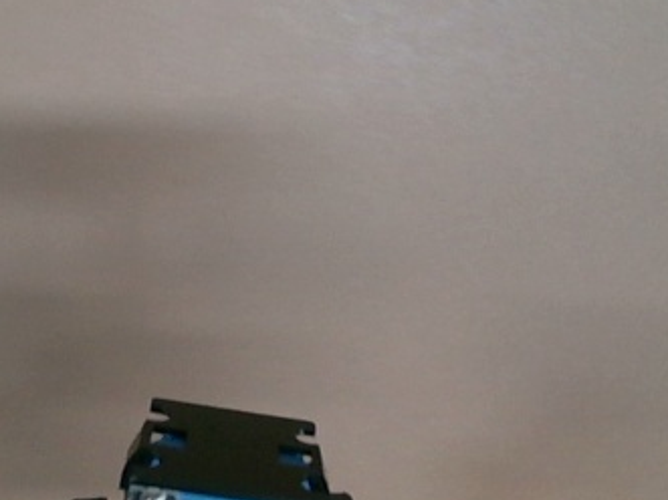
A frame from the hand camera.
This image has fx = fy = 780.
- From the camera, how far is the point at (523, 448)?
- 0.336 meters
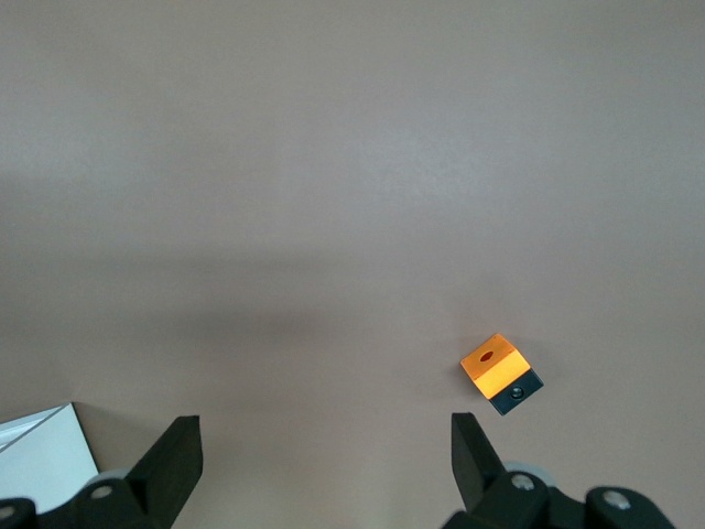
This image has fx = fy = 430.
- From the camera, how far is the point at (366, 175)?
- 0.590 meters
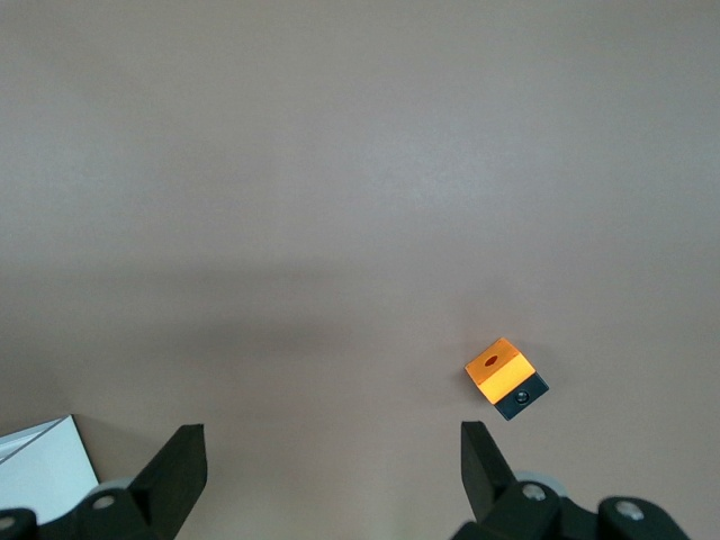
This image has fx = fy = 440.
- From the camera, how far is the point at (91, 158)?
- 0.591 meters
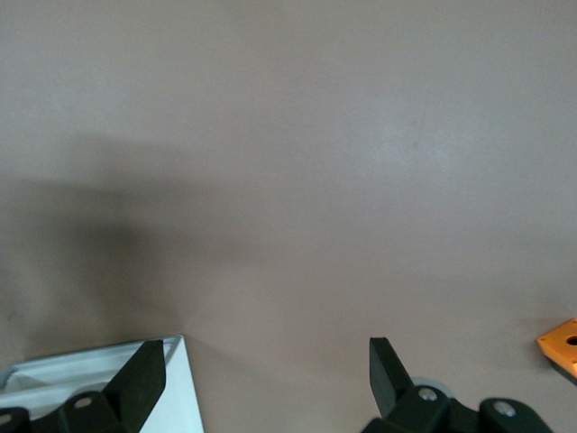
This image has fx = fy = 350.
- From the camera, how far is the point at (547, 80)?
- 0.503 meters
